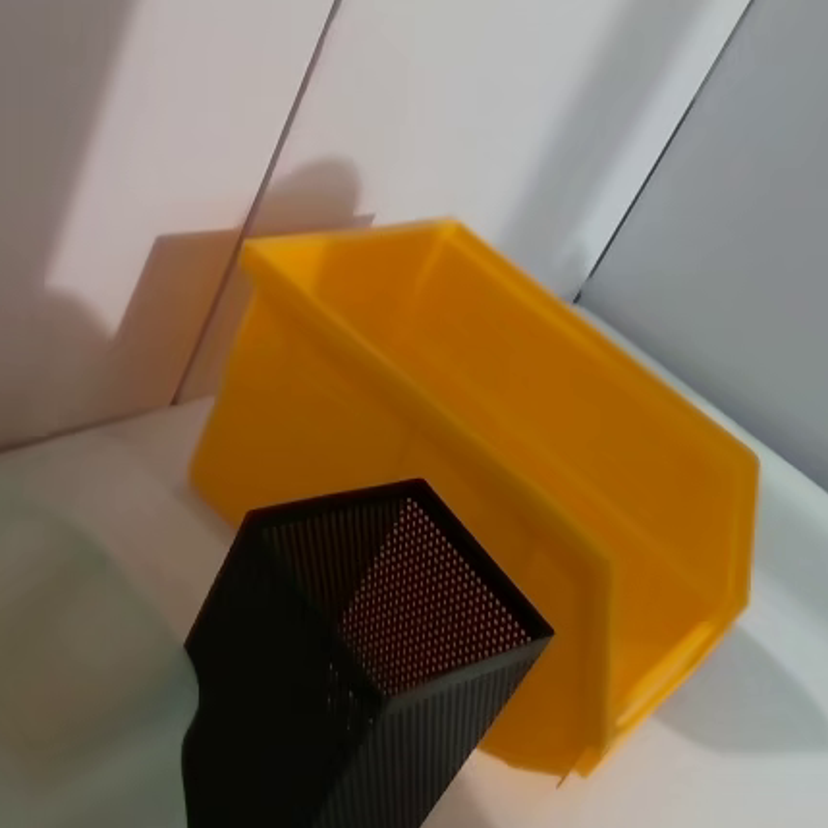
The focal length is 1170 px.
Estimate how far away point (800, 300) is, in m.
0.801
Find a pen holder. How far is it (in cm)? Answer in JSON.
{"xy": [356, 695], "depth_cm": 31.2}
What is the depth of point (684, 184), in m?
0.816
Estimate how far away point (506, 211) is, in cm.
67.8
